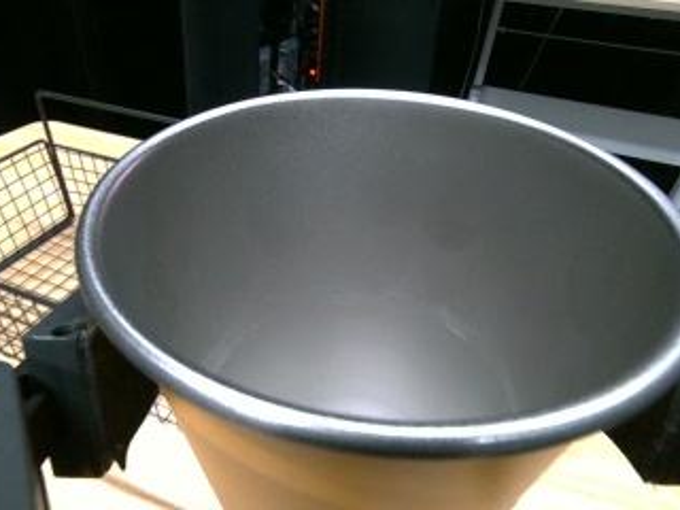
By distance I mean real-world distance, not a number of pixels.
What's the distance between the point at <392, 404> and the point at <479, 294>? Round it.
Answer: They're about 2 inches apart.
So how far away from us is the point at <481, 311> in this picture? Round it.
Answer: Looks like 4 inches.
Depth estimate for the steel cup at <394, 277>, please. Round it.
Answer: Around 5 inches.
